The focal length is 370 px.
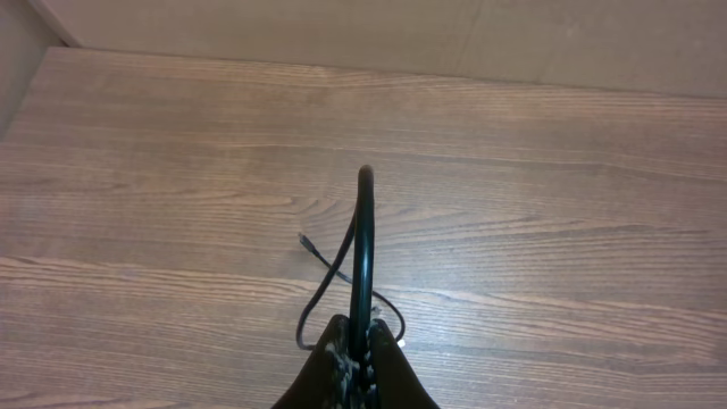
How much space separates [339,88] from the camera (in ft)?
2.102

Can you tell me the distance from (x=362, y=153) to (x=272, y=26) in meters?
0.250

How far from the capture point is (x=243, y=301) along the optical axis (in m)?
0.502

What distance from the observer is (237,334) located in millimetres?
487

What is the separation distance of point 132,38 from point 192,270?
1.408ft

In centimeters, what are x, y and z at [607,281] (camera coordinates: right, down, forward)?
(35.0, 11.0, 52.8)

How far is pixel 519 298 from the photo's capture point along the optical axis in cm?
51.6

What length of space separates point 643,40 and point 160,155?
0.771 metres

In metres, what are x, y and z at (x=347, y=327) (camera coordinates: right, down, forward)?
(-0.004, 0.028, 0.085)

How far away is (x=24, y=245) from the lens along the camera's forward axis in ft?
1.711

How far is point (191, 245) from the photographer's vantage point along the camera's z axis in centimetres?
52.9

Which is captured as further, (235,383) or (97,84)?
(97,84)

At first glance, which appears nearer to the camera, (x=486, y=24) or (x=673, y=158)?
(x=486, y=24)

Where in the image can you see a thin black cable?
(364, 232)

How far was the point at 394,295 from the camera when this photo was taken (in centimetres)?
51.2

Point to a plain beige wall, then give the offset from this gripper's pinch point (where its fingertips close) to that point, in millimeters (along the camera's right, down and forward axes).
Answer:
(342, 28), offset (-34, -312, 487)

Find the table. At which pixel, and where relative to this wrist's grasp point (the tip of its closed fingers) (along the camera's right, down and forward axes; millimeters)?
(545,170), offset (293, -89, 497)

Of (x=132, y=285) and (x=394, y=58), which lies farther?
(x=394, y=58)

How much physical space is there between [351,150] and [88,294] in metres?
0.425

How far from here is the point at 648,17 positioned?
525 mm
